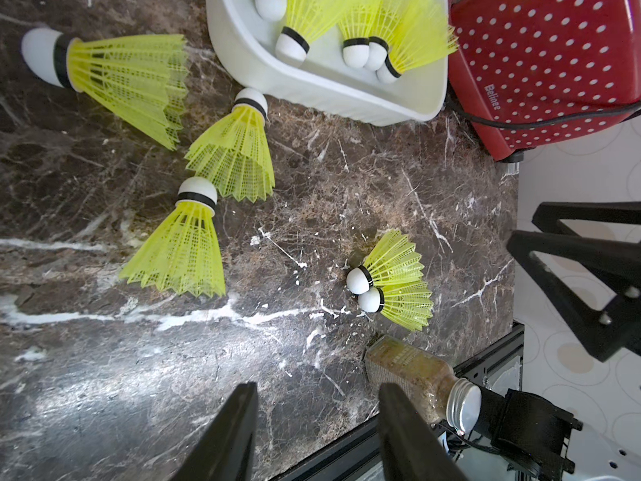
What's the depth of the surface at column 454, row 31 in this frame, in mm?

It's roughly 350 mm from the lens.

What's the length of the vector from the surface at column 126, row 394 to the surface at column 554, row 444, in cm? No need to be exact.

The distance is about 48 cm.

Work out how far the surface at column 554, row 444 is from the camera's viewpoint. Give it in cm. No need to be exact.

Looks like 35 cm.

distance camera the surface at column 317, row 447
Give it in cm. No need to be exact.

30 cm or so.

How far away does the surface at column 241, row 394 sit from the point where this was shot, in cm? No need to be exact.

The surface at column 241, row 394 sits about 9 cm away.

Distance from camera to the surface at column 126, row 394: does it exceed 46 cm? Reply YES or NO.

NO

